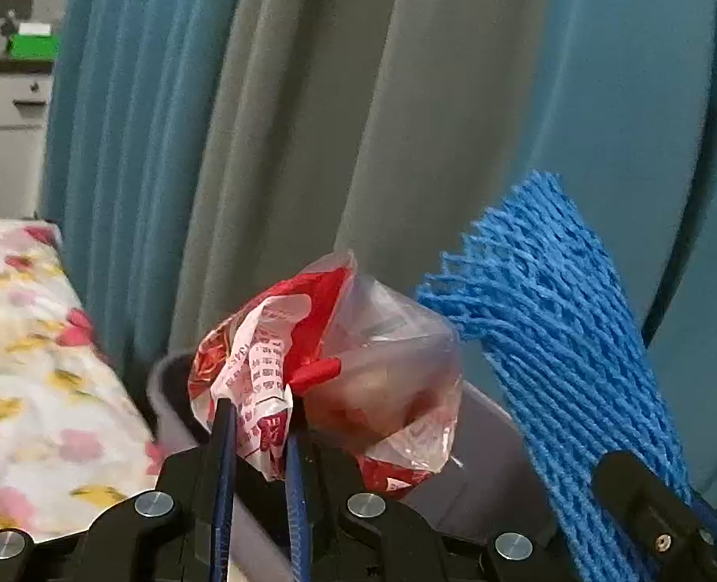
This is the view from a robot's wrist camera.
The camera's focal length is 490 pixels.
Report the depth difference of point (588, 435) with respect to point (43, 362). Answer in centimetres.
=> Approx. -13.3cm.
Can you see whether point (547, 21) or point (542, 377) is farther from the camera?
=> Point (547, 21).
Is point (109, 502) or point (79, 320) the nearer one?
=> Point (109, 502).
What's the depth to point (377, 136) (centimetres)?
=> Approx. 35.8cm.
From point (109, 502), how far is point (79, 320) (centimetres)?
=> Approx. 18.2cm.
